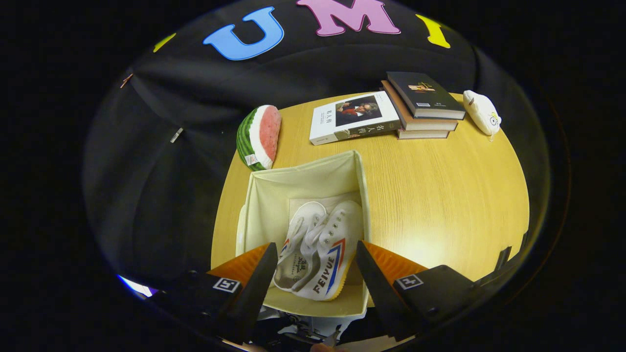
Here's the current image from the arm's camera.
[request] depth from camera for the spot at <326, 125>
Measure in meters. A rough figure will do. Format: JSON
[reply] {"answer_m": 0.46}
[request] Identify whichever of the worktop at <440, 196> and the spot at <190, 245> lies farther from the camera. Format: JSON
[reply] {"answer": "spot at <190, 245>"}
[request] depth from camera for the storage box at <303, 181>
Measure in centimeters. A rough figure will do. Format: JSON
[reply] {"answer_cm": 32}
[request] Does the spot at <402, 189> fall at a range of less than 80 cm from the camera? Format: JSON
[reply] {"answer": true}
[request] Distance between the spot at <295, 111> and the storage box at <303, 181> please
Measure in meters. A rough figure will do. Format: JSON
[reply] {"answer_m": 0.48}
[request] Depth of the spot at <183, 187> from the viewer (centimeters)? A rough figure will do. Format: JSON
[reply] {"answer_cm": 65}
